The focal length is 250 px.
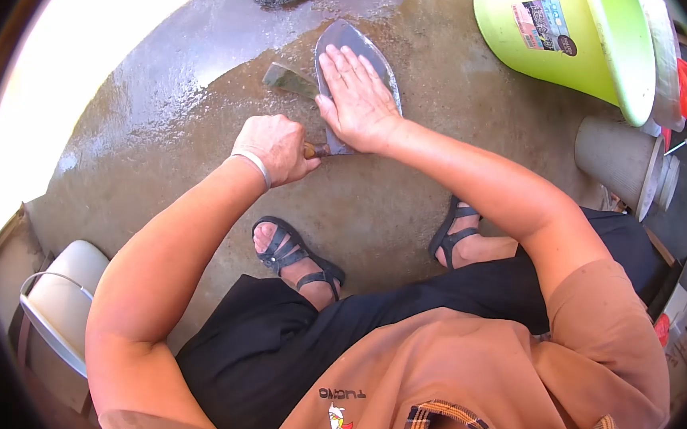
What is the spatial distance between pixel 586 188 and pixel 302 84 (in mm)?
988

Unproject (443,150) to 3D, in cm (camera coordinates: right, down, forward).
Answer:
(11.1, -7.2, 25.1)

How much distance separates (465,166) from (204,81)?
0.408 meters

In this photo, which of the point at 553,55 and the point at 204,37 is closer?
the point at 553,55

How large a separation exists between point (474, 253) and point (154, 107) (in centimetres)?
66.2

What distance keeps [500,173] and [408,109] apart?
0.231 metres

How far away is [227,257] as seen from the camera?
481 millimetres

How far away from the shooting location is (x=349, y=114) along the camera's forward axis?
11.46 inches

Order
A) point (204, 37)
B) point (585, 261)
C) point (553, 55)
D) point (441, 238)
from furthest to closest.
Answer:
point (441, 238)
point (204, 37)
point (553, 55)
point (585, 261)

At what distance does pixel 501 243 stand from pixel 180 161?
609 mm

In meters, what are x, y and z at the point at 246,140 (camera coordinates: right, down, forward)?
(-0.116, -0.087, 0.265)

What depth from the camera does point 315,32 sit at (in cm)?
30.9

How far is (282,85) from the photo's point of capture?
0.294 meters

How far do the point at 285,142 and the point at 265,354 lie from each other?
9.00 inches

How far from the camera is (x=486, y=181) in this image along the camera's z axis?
0.753 feet

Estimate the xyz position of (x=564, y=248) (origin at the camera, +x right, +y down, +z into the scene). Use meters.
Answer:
(0.200, 0.032, 0.153)

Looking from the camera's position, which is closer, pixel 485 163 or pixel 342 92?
pixel 485 163

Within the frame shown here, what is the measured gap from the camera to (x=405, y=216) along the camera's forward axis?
0.499 m

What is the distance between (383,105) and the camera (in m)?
0.293

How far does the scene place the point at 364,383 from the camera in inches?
6.70

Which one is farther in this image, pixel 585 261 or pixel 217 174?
pixel 217 174

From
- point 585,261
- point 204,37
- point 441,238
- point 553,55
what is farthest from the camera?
point 441,238

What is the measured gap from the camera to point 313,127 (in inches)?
15.36
